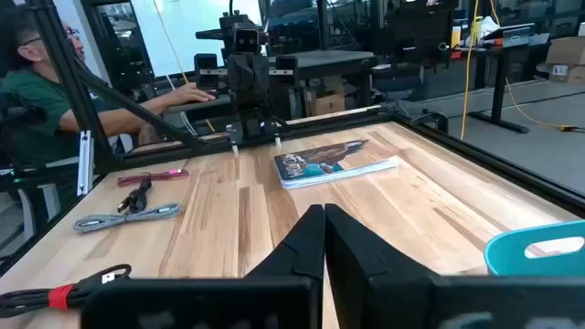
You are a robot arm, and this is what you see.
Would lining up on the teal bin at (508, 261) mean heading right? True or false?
True.

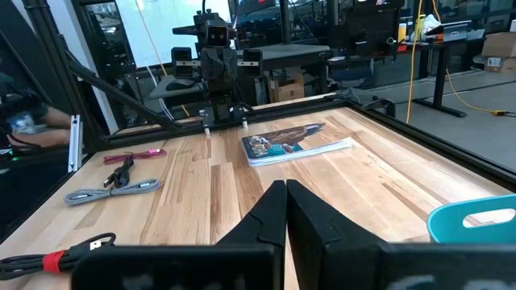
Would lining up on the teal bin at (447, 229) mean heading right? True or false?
True.

